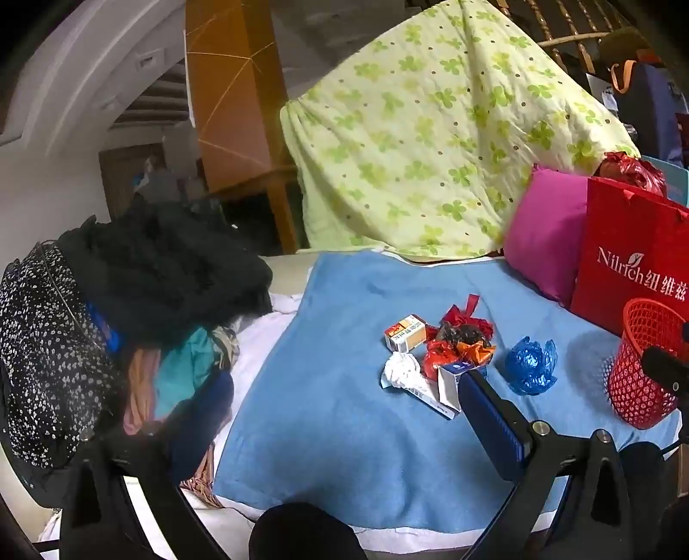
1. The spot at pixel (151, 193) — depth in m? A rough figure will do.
About 3.14 metres.
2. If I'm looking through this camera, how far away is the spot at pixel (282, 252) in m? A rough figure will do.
About 1.18 metres.
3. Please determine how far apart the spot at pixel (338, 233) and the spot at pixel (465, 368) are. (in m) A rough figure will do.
About 0.98 metres.
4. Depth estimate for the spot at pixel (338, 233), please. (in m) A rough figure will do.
About 1.23 metres.
